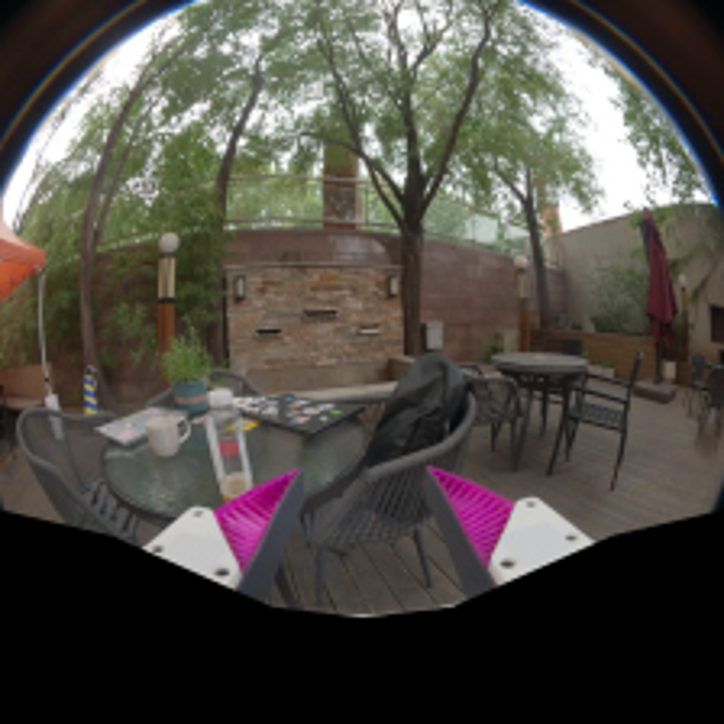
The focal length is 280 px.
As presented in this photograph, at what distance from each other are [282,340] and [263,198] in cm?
186.8

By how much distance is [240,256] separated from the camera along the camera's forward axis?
3089 mm

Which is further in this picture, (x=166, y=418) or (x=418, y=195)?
(x=418, y=195)

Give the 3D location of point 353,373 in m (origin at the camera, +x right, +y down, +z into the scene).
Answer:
(-0.133, 0.173, 3.795)

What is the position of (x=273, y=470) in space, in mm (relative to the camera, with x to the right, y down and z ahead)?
(-181, 219, 515)

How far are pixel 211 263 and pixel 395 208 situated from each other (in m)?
2.582

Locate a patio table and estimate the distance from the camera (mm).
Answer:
[276, 447], 629 mm

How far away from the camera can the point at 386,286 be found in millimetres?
3836

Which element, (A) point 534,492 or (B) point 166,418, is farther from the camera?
(A) point 534,492

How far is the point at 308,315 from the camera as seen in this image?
137.27 inches

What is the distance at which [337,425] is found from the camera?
0.782 meters

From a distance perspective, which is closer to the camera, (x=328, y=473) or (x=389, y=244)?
(x=328, y=473)

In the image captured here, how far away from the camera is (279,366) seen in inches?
134.56

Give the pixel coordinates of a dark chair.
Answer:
[383, 486]

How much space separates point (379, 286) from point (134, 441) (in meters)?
3.584

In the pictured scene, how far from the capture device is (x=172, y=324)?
2.432 m

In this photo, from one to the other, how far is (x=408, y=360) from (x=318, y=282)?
154.8 cm

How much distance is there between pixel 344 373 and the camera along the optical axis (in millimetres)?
3743

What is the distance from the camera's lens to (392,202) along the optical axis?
3.606 meters
